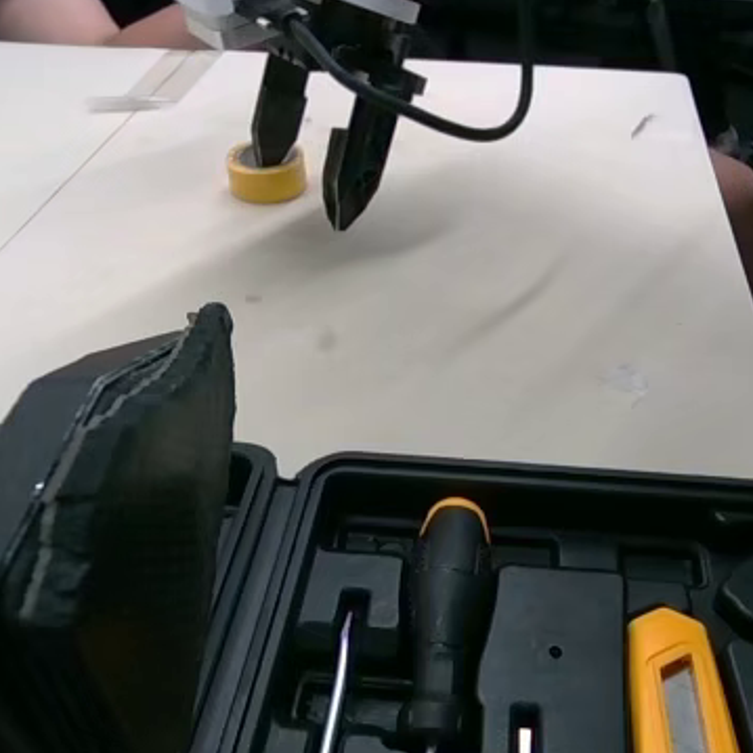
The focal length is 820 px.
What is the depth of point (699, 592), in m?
0.266
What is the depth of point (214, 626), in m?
0.227
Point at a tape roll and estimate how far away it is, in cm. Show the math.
Position in the image: (265, 185)
Edges: (229, 173), (305, 173)
Span in the image = 305 - 229 = 76 px
Actual span: about 4.2 cm
Depth = focal length * actual span / span in the image = 820 * 4.2 / 76 = 45.3 cm
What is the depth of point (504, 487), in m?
0.271
